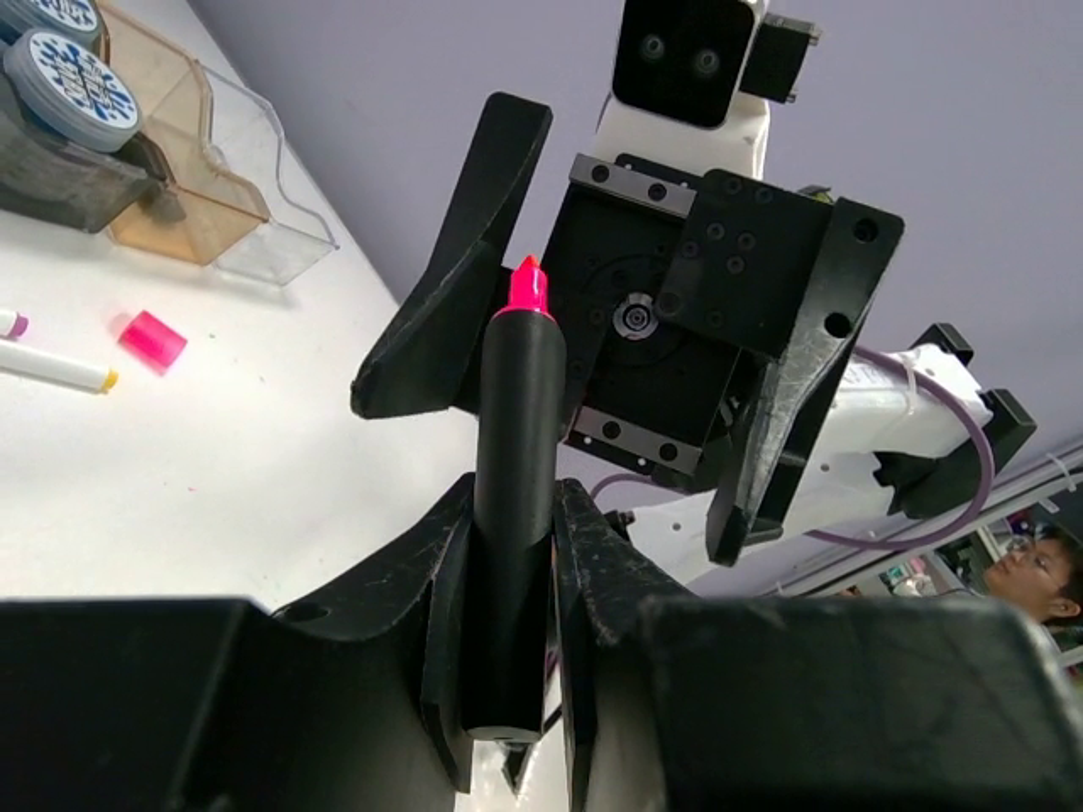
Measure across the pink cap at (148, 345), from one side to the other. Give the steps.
Actual size ≈ 2.4 cm
Edge pixels: (140, 358), (163, 324)
Apparent size = √((163 - 140)² + (358 - 324)²) = 41 px
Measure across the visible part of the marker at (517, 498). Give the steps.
Actual size ≈ 1.3 cm
Edge pixels: (474, 496), (552, 501)
Apparent size = √((552 - 474)² + (501 - 496)²) = 78 px
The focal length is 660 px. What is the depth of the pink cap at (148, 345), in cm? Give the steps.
Depth = focal length · actual size / apparent size = 660 · 2.4 / 41 = 38.6 cm
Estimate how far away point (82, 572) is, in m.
0.300
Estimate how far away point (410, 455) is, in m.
0.608
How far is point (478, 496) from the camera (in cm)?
11.6
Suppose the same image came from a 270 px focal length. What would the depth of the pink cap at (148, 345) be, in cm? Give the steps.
Depth = focal length · actual size / apparent size = 270 · 2.4 / 41 = 15.8 cm
